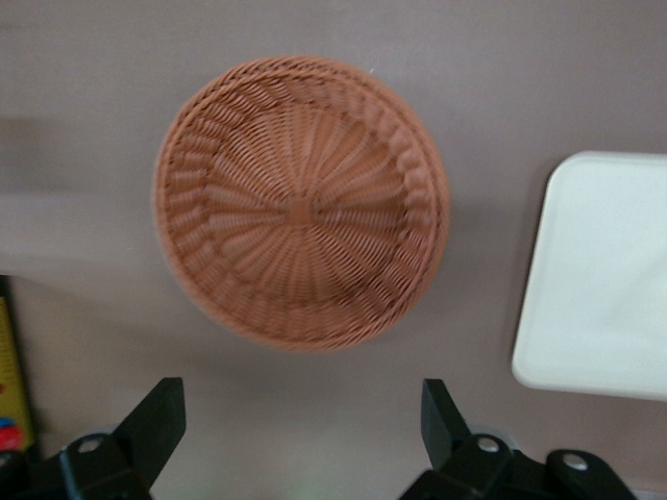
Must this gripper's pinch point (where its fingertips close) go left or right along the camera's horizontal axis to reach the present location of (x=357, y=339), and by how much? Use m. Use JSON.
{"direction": "right", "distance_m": 0.035}

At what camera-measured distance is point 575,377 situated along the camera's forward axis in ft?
1.549

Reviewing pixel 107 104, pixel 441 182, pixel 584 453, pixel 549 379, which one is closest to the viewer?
pixel 584 453

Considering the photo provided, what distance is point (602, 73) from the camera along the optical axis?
38.3cm

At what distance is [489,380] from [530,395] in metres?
0.054

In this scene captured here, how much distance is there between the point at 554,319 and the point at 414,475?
0.918 ft

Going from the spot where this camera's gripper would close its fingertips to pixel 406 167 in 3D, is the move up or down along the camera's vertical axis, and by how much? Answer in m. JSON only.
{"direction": "up", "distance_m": 0.140}

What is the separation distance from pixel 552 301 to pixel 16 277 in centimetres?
65.6

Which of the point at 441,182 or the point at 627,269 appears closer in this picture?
the point at 441,182

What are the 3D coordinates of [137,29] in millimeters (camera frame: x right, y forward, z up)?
(-205, 414, 233)

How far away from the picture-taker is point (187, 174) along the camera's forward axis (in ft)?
1.366

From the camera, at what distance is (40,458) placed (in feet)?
1.965

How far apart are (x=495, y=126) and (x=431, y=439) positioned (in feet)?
1.178

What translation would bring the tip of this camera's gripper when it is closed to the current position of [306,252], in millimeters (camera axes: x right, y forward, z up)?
(-21, 293, 56)

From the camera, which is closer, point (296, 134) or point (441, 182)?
point (441, 182)

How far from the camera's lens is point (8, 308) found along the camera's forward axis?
527mm

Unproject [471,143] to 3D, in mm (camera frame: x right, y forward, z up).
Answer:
(138, 413, 115)

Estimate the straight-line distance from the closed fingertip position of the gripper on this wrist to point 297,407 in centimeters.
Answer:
39.6

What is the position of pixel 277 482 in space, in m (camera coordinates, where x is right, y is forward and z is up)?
(-0.083, 0.569, -0.322)

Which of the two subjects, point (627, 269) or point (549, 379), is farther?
point (549, 379)

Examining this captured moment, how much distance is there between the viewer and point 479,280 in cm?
45.4

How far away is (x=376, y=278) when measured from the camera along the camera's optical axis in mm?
444

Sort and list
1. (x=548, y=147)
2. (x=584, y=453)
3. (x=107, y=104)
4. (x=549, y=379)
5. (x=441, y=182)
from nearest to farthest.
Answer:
(x=584, y=453)
(x=441, y=182)
(x=548, y=147)
(x=107, y=104)
(x=549, y=379)

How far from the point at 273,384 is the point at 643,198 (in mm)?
468

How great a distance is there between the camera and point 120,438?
113 mm

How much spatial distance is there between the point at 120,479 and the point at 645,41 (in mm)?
503

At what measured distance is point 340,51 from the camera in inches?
15.77
